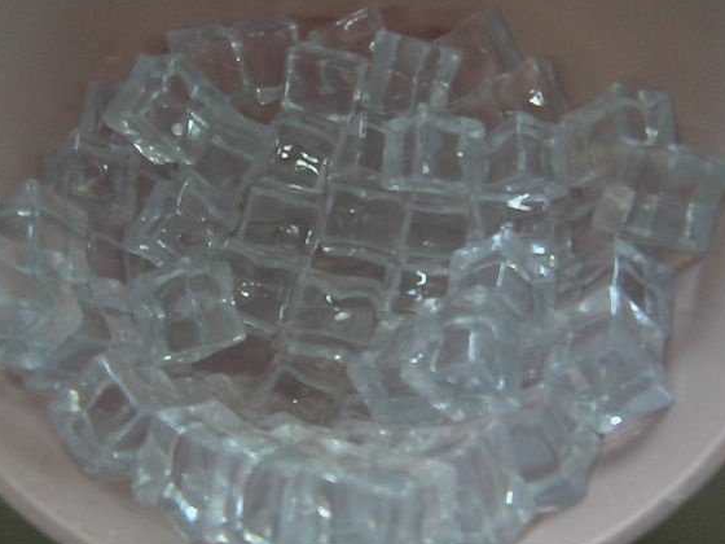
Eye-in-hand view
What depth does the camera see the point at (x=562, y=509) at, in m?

0.118 m

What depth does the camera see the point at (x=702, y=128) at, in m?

0.162 m

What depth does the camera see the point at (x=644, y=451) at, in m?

0.123 m

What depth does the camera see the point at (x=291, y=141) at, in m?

0.194 m

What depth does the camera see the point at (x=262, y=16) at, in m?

0.204 m

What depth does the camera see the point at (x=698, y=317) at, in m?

0.145 m

